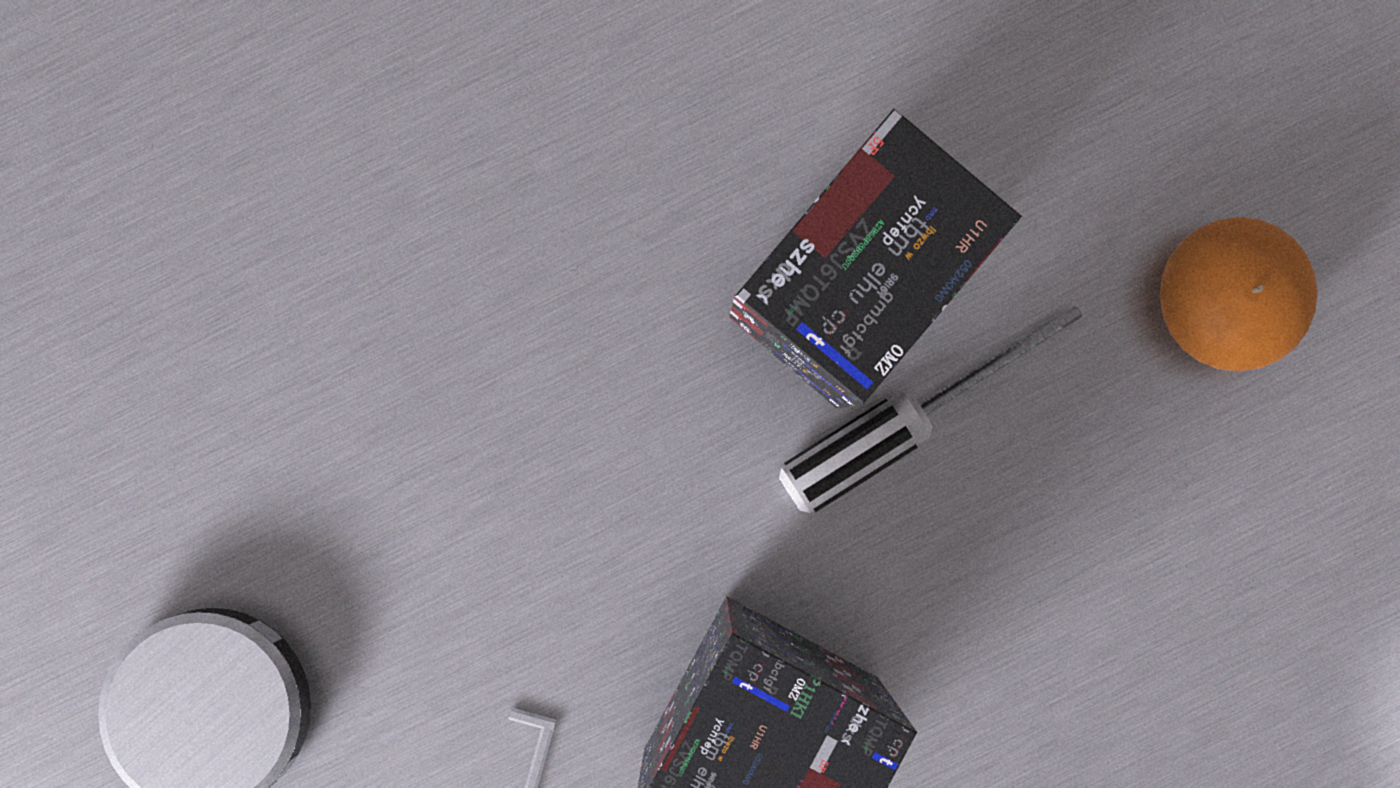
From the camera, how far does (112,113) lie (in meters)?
1.04

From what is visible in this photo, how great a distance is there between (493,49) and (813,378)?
0.21 metres

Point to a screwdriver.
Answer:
[887, 432]

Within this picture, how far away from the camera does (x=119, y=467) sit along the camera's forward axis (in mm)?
1035

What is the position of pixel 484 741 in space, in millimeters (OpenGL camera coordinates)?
(-93, -150, -1034)

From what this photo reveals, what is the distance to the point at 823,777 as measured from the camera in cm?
84.5

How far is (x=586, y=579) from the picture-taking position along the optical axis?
103.5 centimetres

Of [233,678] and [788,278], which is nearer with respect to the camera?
[788,278]

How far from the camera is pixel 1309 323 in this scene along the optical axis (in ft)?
3.26

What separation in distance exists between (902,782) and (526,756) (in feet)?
0.54

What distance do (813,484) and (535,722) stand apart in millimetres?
159

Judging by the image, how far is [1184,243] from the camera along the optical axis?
1.00 metres

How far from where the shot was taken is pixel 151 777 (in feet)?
3.27

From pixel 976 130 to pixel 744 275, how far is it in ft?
0.39

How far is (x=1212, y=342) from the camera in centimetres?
98.7

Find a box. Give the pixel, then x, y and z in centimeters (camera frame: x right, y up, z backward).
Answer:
[872,263], at (6.3, 4.7, -86.8)

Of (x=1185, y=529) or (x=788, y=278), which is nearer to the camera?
(x=788, y=278)

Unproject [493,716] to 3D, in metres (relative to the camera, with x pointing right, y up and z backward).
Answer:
(-0.089, -0.140, -1.034)
